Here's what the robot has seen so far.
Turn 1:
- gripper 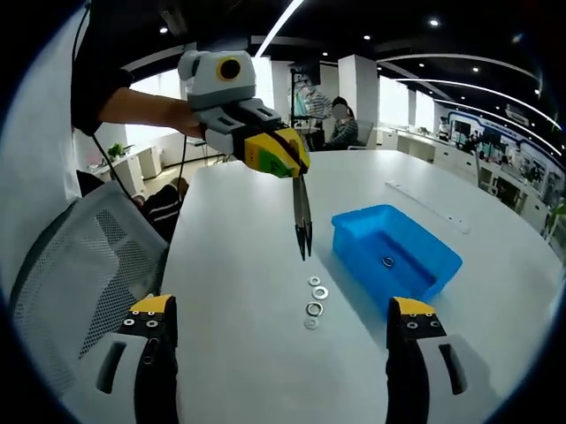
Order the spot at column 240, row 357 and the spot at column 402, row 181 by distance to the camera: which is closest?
The spot at column 240, row 357
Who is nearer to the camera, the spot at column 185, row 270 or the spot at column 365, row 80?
The spot at column 185, row 270
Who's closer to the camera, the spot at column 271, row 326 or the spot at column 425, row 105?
The spot at column 271, row 326
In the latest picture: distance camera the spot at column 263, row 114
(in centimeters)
About 17.1 centimeters
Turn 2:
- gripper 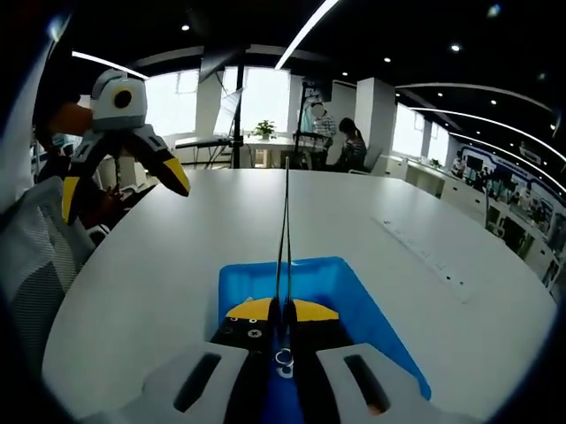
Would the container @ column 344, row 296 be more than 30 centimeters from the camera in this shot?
No
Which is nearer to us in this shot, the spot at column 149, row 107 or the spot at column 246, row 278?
The spot at column 246, row 278
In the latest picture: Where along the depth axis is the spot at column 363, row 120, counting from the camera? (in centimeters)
About 359.7 centimeters
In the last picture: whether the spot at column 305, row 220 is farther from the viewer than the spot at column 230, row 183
No
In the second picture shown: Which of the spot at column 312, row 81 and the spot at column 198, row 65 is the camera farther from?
The spot at column 198, row 65
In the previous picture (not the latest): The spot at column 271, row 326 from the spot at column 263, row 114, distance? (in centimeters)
About 22.0 centimeters
